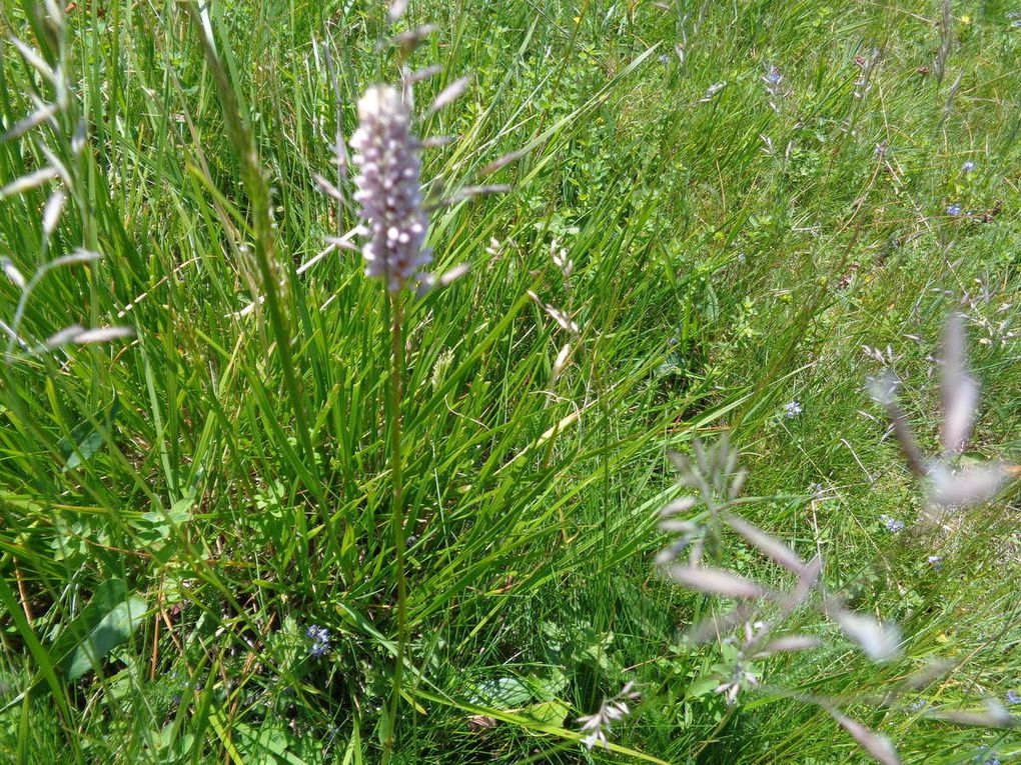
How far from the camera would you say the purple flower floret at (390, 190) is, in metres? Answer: ~0.201m
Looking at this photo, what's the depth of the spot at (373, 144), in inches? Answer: ~7.9in
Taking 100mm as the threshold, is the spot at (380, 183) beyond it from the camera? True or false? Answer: true
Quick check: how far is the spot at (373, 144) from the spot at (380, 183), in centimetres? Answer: ~0.9cm
